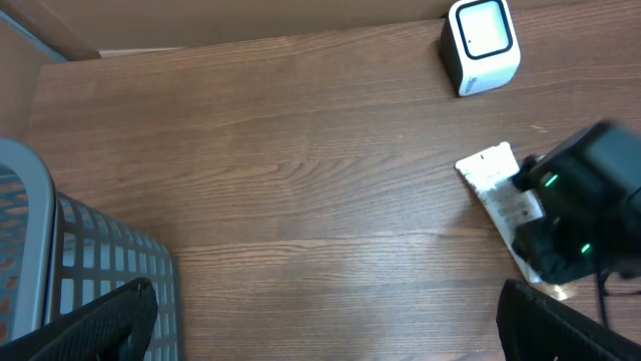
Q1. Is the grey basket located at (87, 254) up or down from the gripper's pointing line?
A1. Down

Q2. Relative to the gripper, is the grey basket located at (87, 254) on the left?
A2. Yes

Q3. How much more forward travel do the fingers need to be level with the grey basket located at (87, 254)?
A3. About 0.158m

